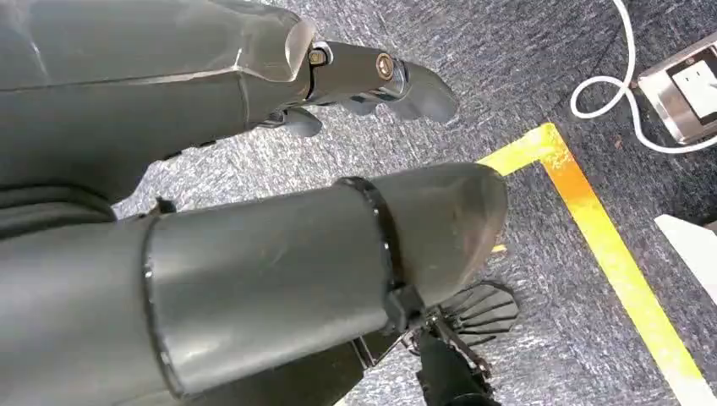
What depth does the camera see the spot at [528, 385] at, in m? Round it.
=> 0.63 m.
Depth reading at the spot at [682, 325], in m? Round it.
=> 0.53 m.
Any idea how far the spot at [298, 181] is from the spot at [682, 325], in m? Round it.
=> 0.69 m.
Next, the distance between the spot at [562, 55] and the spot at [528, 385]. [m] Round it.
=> 0.55 m.
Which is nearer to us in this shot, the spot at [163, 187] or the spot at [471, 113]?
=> The spot at [471, 113].
